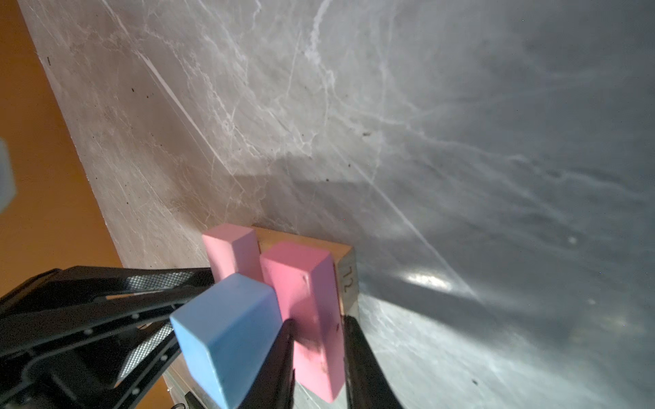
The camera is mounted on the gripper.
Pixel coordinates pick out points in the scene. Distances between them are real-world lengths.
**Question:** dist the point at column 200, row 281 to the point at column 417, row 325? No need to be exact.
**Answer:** 119 mm.

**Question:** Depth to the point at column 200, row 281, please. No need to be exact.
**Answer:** 137 mm.

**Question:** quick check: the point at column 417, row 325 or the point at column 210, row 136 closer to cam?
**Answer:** The point at column 417, row 325.

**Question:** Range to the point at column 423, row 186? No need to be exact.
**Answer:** 78 mm.

